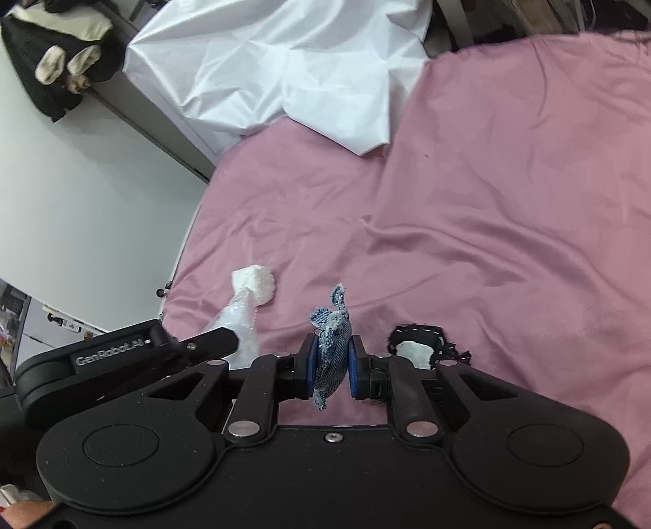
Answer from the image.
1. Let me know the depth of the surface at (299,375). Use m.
0.094 metres
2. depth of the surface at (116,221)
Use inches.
43.2 inches
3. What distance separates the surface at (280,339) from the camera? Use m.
0.267 metres
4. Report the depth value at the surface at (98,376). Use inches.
3.5 inches
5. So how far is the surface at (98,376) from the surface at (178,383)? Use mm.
54 millimetres
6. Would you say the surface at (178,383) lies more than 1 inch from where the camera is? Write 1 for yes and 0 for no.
1
